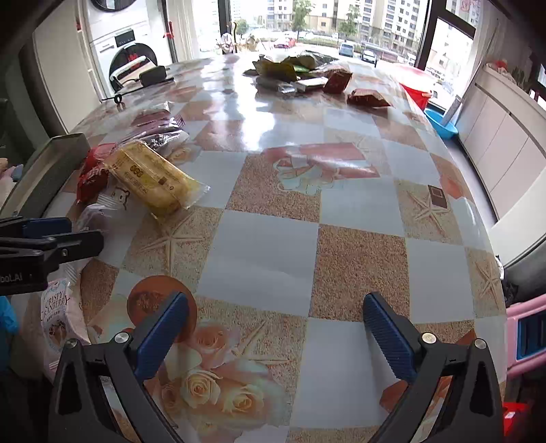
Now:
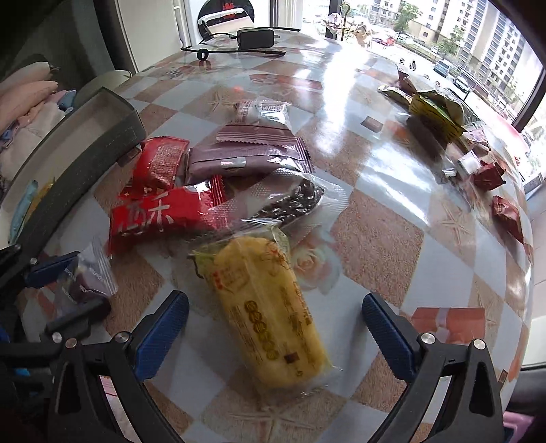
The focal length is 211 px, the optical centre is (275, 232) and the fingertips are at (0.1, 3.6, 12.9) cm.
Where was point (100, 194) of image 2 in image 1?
[67, 188]
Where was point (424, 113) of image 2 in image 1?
[267, 70]
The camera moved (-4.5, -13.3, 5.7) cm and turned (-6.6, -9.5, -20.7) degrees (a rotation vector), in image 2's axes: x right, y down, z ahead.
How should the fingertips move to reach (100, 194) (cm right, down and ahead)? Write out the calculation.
In image 1: (67, 188)
Lens distortion: too large to triangulate
Estimated depth ≈ 14.1 cm
Right of the camera ≈ -16.0 cm
Down from the camera ≈ -3.6 cm
Offset = (right, down, depth) - fingertips = (-16.0, -3.6, 14.1) - (0.1, 3.6, 12.9) = (-16.1, -7.2, 1.2) cm
Would closing now pinch that exact spot? no
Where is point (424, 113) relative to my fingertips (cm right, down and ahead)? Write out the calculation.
In image 1: (267, 70)
Lens distortion: too large to triangulate
Estimated depth ≈ 16.8 cm
Right of the camera ≈ 17.2 cm
Down from the camera ≈ -13.8 cm
Offset = (right, down, depth) - fingertips = (17.2, -13.8, 16.8) - (0.1, 3.6, 12.9) = (17.1, -17.4, 3.9) cm
Would closing now pinch that exact spot? no
